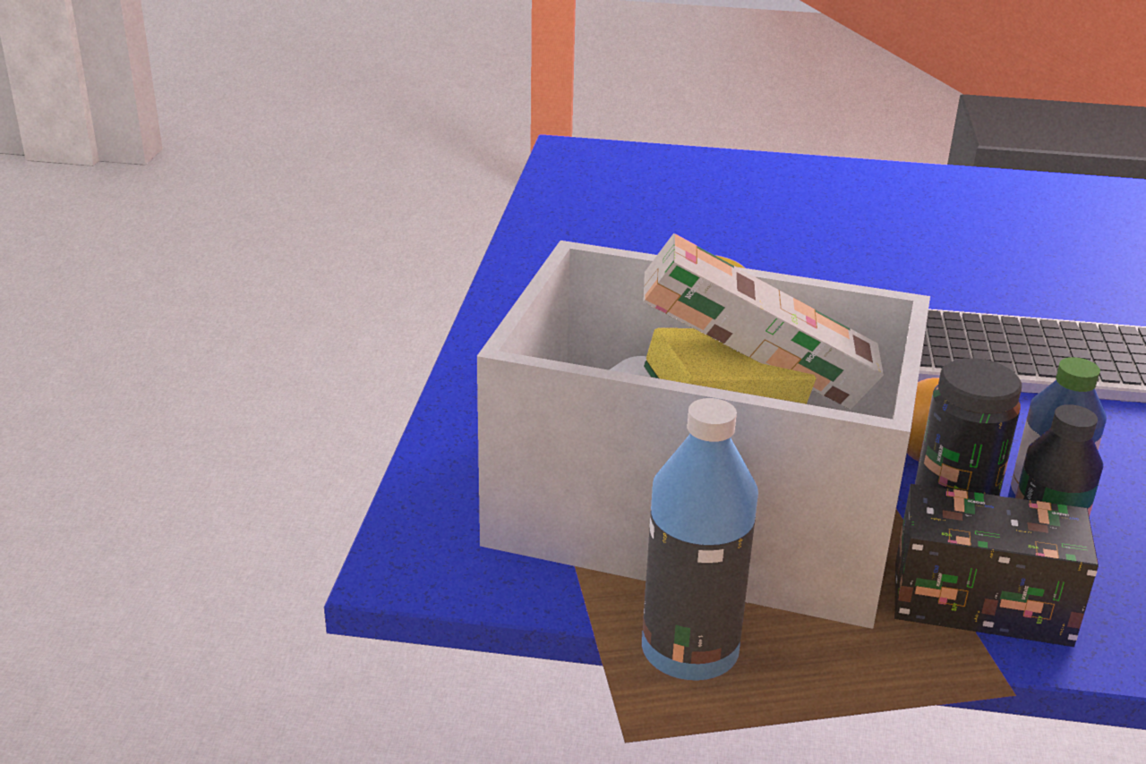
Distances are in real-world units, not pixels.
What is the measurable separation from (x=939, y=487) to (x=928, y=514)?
2.56 inches

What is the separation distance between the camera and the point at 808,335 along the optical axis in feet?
3.18

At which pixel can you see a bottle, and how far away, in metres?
(699, 549), 0.843 metres

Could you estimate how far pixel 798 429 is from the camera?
88.6 cm

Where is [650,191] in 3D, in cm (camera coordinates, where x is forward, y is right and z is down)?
(161.3, 9.4, -23.2)

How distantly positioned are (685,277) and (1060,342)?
51.9cm

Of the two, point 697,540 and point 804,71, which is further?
point 804,71

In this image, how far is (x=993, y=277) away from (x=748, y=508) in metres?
0.71

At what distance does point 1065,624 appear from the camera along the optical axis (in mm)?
930

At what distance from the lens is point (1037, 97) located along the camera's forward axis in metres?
4.17

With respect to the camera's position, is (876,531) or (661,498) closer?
(661,498)

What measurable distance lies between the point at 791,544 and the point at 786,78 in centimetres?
392.1

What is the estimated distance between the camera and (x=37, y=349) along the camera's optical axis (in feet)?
9.60

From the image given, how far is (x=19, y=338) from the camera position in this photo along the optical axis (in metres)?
2.96

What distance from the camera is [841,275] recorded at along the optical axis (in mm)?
1433

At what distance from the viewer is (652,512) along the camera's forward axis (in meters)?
0.86

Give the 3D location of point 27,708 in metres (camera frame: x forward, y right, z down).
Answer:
(2.014, -0.830, 0.497)

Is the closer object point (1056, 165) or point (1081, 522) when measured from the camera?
point (1081, 522)
